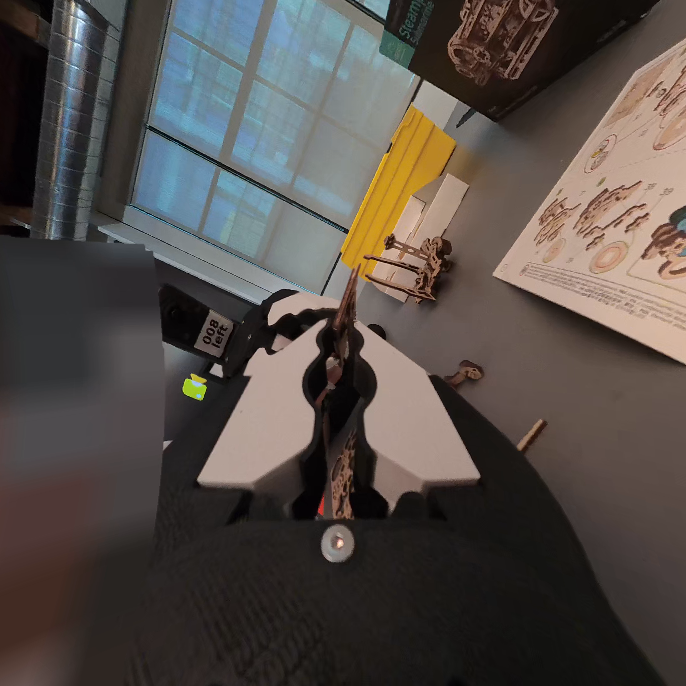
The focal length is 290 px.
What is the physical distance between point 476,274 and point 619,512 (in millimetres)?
203

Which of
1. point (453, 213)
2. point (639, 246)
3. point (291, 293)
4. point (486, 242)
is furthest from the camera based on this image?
point (453, 213)

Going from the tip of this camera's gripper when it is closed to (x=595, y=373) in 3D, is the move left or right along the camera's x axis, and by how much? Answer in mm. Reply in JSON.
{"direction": "right", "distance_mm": 113}

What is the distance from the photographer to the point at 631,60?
189 mm

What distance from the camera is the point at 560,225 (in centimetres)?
17.6

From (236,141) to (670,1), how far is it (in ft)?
10.440

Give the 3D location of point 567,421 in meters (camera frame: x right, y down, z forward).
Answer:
(0.101, 0.036, 0.130)

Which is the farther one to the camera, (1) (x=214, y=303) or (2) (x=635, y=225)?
(1) (x=214, y=303)

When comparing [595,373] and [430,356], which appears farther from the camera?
[430,356]

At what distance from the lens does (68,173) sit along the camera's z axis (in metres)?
2.036

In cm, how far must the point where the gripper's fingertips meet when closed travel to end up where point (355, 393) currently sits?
28.6

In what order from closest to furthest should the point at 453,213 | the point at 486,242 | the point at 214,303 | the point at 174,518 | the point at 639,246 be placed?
the point at 174,518, the point at 639,246, the point at 486,242, the point at 453,213, the point at 214,303

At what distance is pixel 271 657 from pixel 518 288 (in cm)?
22.2

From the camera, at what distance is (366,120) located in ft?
8.486

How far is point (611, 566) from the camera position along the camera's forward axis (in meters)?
0.097

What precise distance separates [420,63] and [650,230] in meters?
0.345

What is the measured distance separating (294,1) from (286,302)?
3.418m

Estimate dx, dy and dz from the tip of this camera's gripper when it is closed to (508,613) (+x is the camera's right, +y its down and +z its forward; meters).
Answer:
(0.026, 0.053, -0.111)

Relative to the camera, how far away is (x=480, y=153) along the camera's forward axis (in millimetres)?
386

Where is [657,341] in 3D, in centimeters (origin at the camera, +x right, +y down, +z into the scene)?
(11.4, -0.1, 10.4)

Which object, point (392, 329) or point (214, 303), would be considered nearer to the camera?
point (392, 329)

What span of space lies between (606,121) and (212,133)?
10.792ft

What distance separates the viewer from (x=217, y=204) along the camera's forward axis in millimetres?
2829

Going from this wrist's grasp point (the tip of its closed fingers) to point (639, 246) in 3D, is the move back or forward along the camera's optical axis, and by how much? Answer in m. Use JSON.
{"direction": "back", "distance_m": 0.036}

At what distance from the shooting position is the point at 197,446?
72mm

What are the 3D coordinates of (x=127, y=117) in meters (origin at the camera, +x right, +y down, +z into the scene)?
(-1.847, -1.935, 2.465)

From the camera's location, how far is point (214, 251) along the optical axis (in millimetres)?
2922
